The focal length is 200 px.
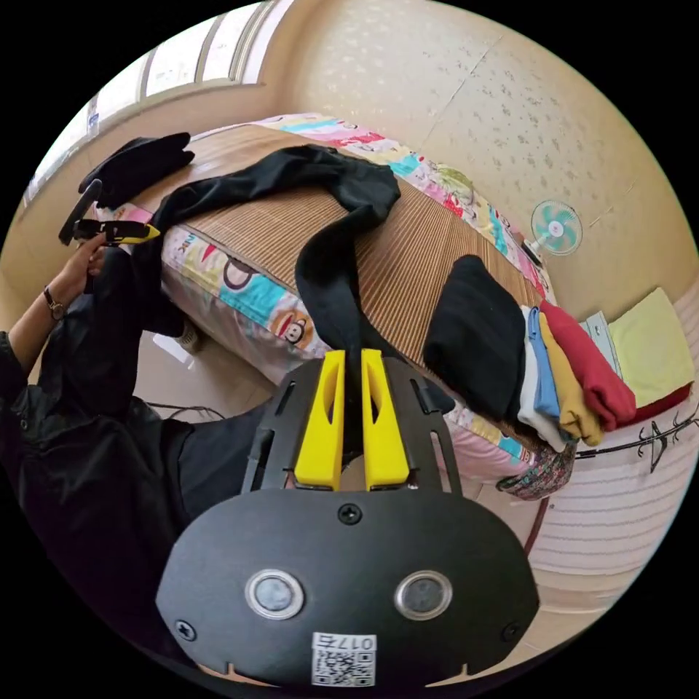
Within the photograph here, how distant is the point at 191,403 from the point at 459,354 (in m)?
1.086

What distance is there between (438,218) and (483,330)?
57.2 centimetres

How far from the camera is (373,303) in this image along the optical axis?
400 millimetres

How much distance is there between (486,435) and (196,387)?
3.767ft

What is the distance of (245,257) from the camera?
0.339 m

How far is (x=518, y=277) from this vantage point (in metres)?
0.765

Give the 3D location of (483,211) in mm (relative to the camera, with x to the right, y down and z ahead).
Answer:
(881, -962, 969)

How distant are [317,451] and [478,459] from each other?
56.2 centimetres

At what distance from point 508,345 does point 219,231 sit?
71.4 cm

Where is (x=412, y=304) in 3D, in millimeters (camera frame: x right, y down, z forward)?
(139, -118, 434)

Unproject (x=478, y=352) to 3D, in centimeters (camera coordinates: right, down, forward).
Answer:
(26.2, -1.2, 37.0)

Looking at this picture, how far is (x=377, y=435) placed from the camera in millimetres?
72

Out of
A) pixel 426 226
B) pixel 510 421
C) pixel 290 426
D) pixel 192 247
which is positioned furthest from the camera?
pixel 426 226

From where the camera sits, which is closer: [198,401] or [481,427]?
[481,427]

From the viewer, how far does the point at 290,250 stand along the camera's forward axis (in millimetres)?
381

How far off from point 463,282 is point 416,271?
0.123m

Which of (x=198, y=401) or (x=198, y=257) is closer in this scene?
(x=198, y=257)

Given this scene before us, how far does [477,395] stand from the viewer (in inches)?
14.39

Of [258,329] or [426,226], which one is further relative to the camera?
[426,226]

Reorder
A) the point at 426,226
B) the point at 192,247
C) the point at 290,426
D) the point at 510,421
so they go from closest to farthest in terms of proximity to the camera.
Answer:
the point at 290,426 < the point at 192,247 < the point at 510,421 < the point at 426,226

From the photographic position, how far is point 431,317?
442 millimetres

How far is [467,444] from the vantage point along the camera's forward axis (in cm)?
40.8

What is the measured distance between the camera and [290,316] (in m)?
0.348
